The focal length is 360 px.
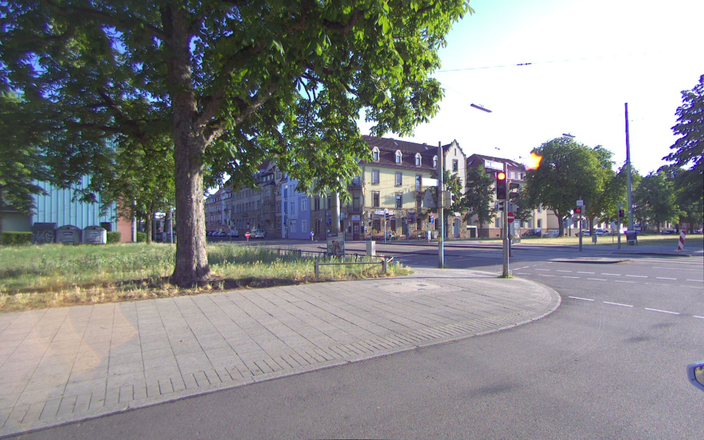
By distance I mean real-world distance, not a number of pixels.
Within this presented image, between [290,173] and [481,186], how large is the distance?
43136 mm

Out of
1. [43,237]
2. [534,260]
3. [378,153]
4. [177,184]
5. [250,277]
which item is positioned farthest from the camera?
[378,153]

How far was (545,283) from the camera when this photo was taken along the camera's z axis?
31.2 ft

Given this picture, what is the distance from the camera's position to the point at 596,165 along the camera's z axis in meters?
55.1

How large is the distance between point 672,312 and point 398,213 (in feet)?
175

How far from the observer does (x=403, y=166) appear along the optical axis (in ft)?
197

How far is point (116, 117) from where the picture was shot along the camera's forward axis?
9974 mm

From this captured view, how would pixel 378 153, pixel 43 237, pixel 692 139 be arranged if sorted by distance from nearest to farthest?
1. pixel 43 237
2. pixel 692 139
3. pixel 378 153

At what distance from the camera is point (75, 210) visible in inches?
1490

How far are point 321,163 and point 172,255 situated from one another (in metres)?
5.14

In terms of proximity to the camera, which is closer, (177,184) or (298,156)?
(177,184)

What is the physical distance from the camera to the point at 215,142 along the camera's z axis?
8143mm

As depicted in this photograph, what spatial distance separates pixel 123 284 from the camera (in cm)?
711

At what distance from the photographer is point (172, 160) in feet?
24.9

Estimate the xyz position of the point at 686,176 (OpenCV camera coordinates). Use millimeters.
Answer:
(27429, -3674, 29831)

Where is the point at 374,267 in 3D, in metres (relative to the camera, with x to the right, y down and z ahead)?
(0.58, 1.28, 10.76)

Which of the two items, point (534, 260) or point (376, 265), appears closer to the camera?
point (376, 265)

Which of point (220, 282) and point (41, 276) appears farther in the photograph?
point (41, 276)

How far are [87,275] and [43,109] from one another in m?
4.66

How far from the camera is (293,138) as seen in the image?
39.6 feet

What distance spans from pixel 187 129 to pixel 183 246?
93.0 inches

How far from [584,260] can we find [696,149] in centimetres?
2627

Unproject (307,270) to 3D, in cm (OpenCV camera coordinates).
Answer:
(-126, 120, 950)
